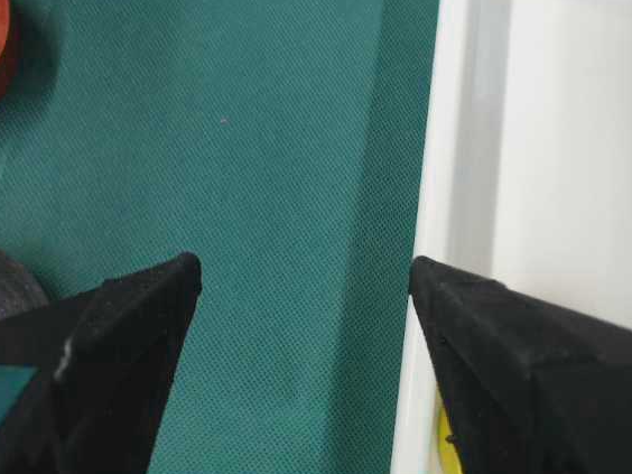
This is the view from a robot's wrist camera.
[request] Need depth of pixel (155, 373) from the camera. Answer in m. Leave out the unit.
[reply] 0.129
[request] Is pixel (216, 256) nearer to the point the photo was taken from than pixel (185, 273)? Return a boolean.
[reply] false
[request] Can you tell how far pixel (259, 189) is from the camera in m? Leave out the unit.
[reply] 0.257
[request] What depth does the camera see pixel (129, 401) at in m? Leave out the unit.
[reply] 0.124
